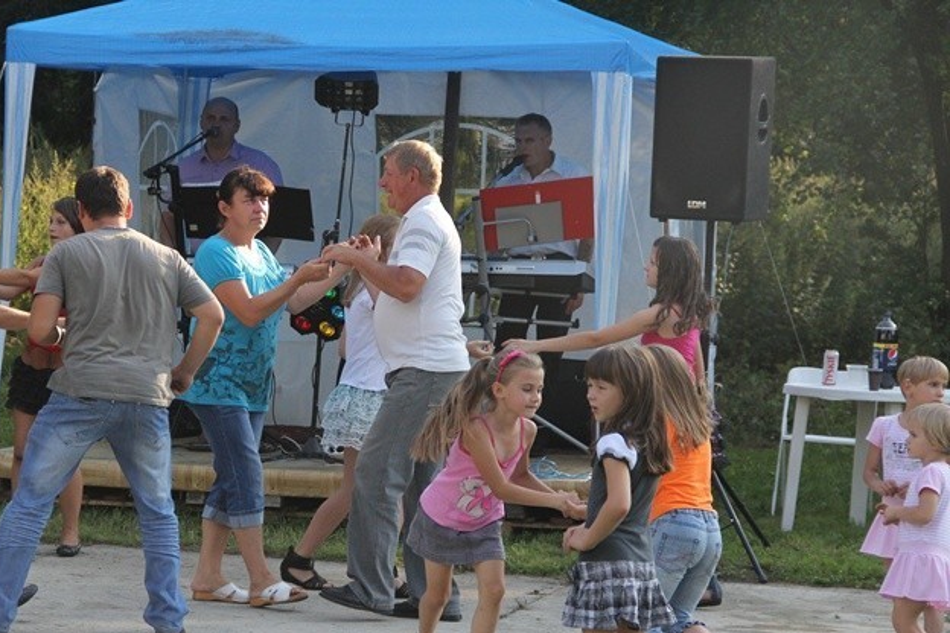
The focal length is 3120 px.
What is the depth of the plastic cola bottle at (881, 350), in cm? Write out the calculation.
Opposite edges: (889, 312), (880, 388)
Actual size ~ 39.0 cm
Size in the image = sqrt((889 - 880)**2 + (388 - 312)**2) = 77 px
Distance from the camera = focal length * actual size / size in the image = 3120 * 39.0 / 77 = 1580.3 cm
